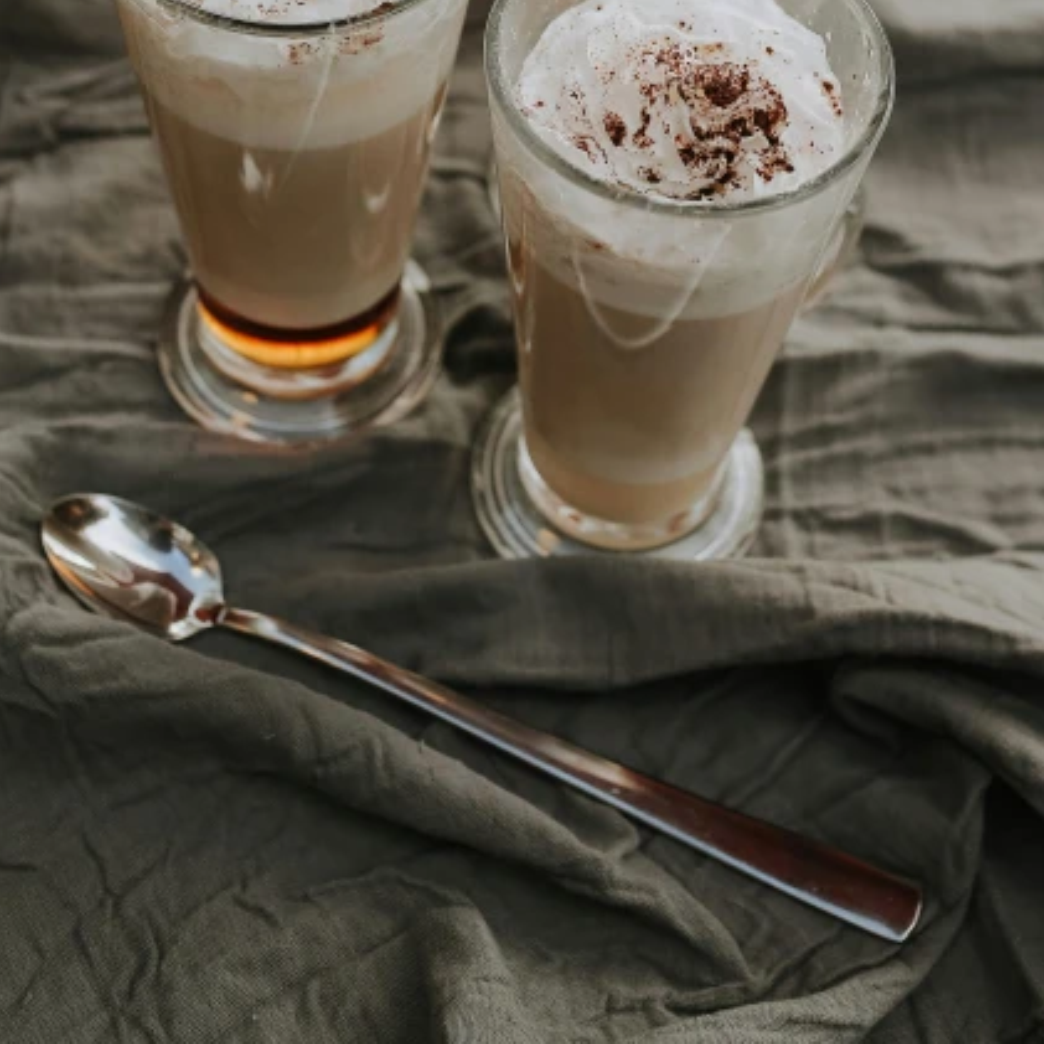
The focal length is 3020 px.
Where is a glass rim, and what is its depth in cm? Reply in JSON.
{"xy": [668, 204], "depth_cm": 57.0}
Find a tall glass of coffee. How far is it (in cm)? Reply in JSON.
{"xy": [291, 78], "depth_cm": 61.0}
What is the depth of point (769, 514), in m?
0.681
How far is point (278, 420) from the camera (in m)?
0.689
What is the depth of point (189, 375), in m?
0.691
